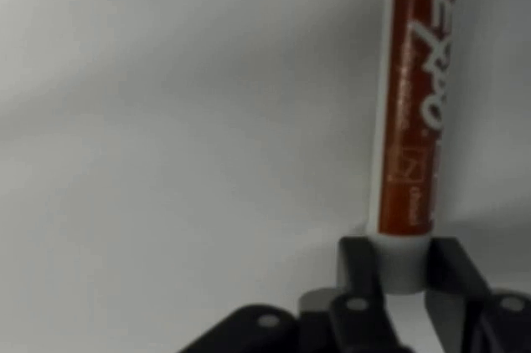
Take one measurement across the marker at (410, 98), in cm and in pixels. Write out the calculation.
Real span: about 1.7 cm
Edge pixels: (377, 96), (445, 102)
Span in the image = sqrt((445 - 377)^2 + (102 - 96)^2) = 68 px
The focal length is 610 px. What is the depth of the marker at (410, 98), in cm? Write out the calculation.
Depth = focal length * real span / span in the image = 610 * 1.7 / 68 = 15.2 cm
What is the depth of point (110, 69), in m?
0.159
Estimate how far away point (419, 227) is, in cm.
16.0
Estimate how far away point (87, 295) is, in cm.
18.0
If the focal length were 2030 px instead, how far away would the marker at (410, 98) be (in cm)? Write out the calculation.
Depth = focal length * real span / span in the image = 2030 * 1.7 / 68 = 50.8 cm
